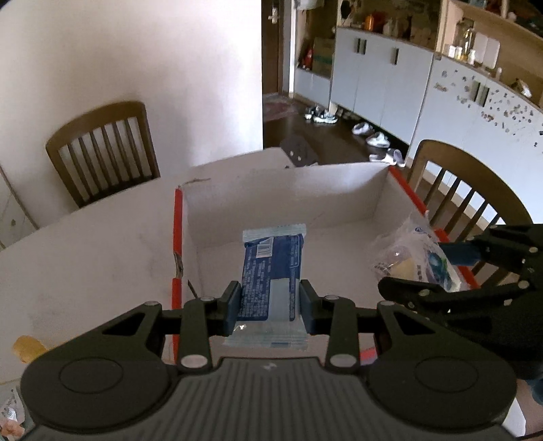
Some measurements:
> Range to the point at (301, 57), in centimeters?
Somewhere near 242.9 cm.
> Which of these is closer to the viewer: the point at (69, 188) or the point at (249, 69)?
The point at (69, 188), it seems.
> Camera distance of the point at (72, 318), in centimeters?
Maybe 26.3 cm.
> How far off is the point at (299, 191) from the point at (69, 188), in centimeters?
approx 104.4 cm
> The point at (464, 88) is how far from the camera, in centimeters?
I'd say 109.9 cm.
